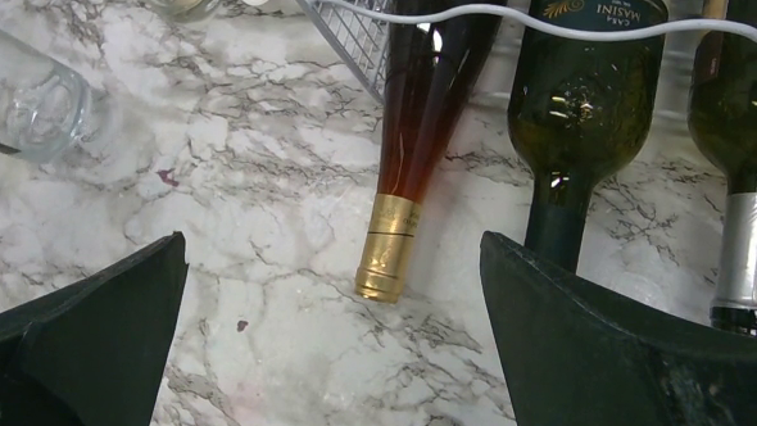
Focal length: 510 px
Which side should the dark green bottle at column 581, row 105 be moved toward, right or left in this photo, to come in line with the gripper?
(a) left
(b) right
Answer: a
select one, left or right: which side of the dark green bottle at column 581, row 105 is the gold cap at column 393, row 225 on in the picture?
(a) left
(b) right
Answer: a
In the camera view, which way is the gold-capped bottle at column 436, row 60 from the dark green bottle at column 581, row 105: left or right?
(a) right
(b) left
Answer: b
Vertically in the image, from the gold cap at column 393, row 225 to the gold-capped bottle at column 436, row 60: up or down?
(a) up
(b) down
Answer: a
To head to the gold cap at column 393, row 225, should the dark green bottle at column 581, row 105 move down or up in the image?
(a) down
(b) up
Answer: a
